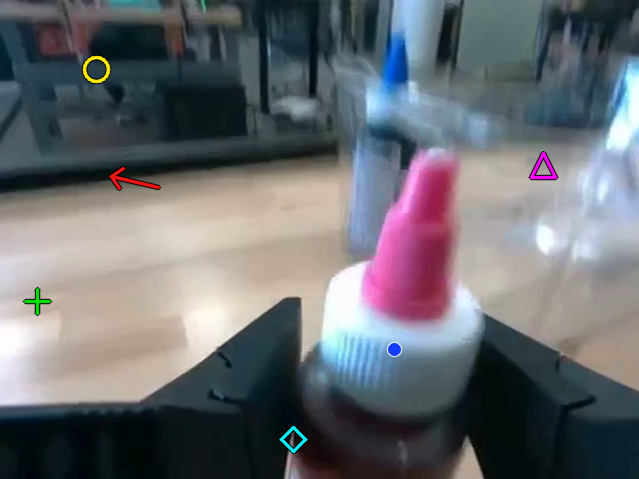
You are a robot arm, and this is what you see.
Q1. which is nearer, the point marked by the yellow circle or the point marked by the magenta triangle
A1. point marked by the magenta triangle

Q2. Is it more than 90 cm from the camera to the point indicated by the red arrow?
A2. nope

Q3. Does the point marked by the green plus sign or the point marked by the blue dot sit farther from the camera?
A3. point marked by the green plus sign

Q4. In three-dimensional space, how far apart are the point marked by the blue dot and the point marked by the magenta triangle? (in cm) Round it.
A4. 43

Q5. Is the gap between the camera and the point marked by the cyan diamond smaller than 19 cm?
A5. yep

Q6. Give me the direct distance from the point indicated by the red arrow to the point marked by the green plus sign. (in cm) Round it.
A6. 16

